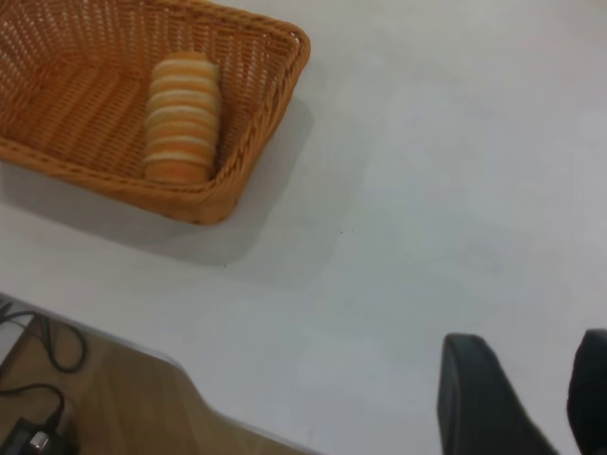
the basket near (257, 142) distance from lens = 0.422 metres.
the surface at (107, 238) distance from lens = 0.485 metres.
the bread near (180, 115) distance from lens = 0.478 metres.
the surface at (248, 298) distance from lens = 0.457 metres.
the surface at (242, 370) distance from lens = 0.427 metres.
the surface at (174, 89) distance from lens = 0.492 metres.
